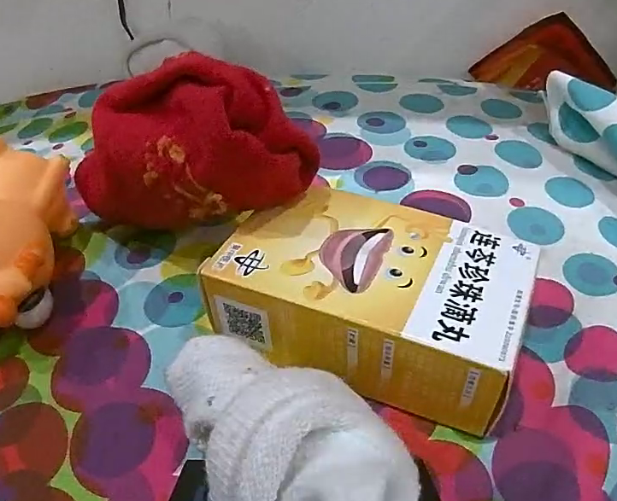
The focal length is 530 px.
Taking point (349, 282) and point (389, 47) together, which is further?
point (389, 47)

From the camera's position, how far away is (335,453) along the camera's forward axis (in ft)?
0.29

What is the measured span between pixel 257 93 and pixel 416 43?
7.76 inches

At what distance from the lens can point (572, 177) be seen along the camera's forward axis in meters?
0.22

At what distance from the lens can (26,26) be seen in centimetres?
30.0

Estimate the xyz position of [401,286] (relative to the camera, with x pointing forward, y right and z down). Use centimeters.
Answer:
(13.2, 2.3, 0.9)

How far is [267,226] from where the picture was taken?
153 millimetres

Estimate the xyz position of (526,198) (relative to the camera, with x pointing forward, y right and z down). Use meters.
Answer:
(0.211, 0.092, -0.025)

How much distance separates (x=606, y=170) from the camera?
0.23m

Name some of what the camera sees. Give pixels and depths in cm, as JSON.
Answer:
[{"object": "larger yellow box", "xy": [365, 309], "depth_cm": 12.7}]

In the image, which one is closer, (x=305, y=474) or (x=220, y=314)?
(x=305, y=474)

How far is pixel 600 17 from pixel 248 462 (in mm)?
319

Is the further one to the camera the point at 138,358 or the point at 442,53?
the point at 442,53

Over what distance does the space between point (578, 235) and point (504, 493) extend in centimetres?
11.7

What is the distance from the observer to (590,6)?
263 mm

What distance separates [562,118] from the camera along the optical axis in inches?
9.15

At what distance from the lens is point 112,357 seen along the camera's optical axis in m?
0.16

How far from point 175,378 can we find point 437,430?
0.07 metres
